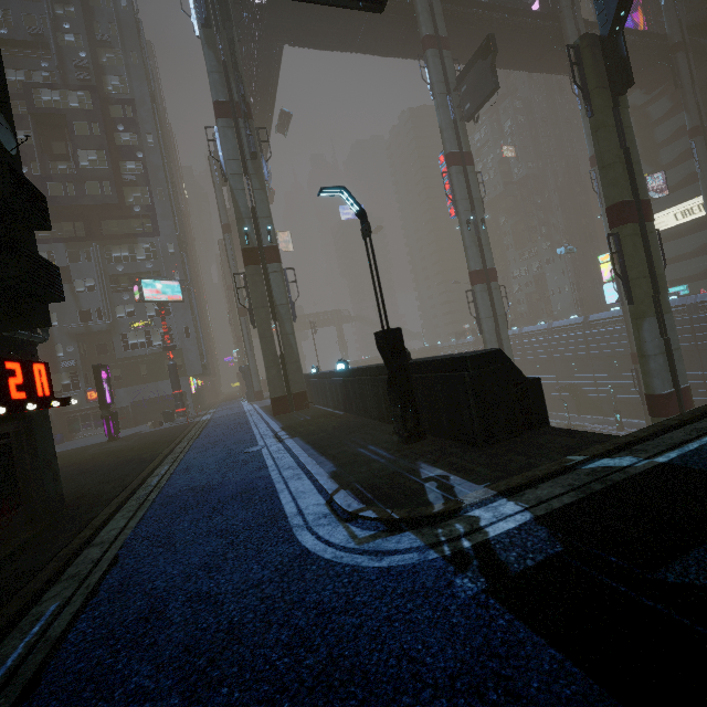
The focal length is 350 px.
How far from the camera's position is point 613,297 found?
32.8 meters

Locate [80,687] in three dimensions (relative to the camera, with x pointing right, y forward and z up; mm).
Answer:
(-2441, 3156, -2984)

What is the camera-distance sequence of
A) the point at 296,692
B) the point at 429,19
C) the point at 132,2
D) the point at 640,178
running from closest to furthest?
the point at 296,692
the point at 640,178
the point at 429,19
the point at 132,2

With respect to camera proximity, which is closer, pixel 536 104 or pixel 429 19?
pixel 429 19

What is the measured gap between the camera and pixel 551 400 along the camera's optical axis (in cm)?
5625

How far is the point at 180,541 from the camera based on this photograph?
5.83 meters

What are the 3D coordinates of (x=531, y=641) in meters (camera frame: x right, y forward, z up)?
(1.37, 2.72, -2.22)

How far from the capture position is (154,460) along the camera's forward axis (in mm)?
13859

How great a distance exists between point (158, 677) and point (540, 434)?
293 inches

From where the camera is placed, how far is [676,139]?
46.1 m

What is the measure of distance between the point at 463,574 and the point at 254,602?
2.27 metres

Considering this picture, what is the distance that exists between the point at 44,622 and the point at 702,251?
2603 inches

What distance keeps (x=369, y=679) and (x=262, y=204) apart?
2278cm

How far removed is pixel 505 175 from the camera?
72000 millimetres

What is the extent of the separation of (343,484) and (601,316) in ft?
172

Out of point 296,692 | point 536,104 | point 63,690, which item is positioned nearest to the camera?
point 296,692

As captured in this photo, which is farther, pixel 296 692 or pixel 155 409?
pixel 155 409

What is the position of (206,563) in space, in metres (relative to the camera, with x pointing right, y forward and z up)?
(-2.06, 4.93, -2.93)

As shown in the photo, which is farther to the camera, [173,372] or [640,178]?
[173,372]

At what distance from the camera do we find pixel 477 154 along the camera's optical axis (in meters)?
76.9

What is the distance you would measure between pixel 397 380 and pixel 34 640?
7.37 m

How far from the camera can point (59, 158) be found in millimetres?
34969

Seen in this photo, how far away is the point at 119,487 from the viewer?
10.3 meters
